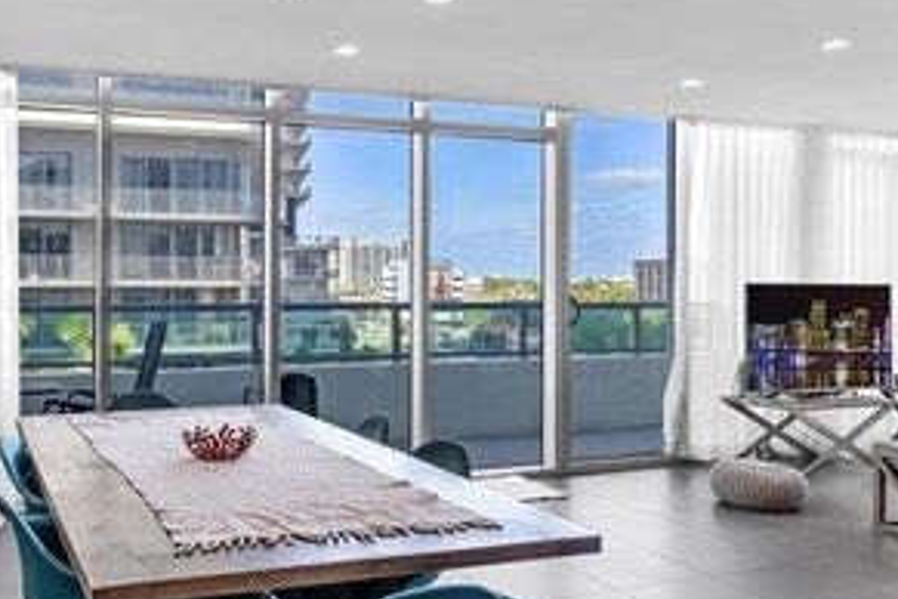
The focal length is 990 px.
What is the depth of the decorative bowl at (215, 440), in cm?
305.9
